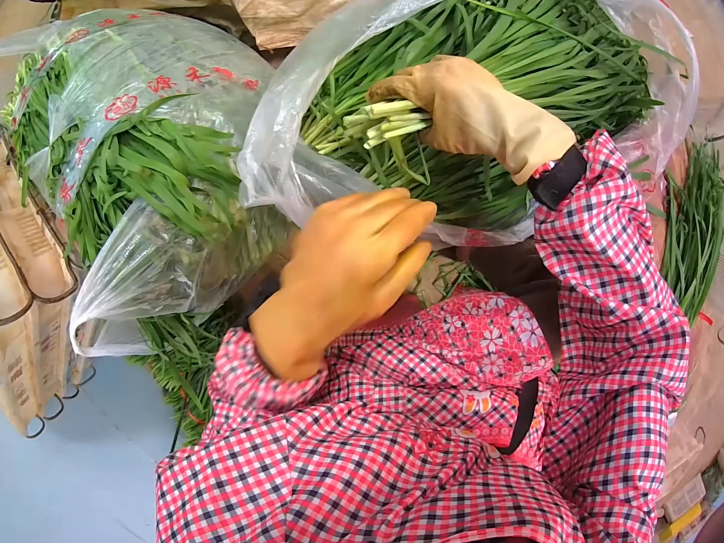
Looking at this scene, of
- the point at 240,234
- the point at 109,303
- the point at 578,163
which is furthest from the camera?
the point at 240,234

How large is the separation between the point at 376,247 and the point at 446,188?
249 millimetres

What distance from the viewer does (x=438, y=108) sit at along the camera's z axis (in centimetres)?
21.4

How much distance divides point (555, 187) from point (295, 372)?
10.20 inches

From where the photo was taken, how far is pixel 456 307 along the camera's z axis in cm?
40.7

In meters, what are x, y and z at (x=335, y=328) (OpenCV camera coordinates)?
(-0.019, 0.042, 0.228)

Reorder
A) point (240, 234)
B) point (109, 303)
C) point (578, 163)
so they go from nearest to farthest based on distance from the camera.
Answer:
point (578, 163) < point (109, 303) < point (240, 234)

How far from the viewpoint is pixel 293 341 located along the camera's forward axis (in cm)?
23.3

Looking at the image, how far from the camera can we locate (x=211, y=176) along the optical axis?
0.268 m

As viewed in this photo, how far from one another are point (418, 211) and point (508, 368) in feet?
0.710

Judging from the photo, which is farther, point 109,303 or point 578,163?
point 109,303

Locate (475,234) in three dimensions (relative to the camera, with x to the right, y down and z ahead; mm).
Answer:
(144, -47, 375)

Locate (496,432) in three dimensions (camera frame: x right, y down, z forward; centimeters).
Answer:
(15.6, 17.9, 29.5)

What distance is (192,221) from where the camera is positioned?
0.825 feet

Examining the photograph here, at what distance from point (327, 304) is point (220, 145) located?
22.4 centimetres

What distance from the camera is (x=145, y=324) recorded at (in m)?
0.308

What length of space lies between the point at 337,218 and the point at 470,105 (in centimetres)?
13.6

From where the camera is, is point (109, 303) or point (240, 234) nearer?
point (109, 303)

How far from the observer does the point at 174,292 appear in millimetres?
269

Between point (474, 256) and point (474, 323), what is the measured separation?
0.257 meters

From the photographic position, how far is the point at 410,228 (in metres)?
0.223

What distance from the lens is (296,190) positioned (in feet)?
0.836
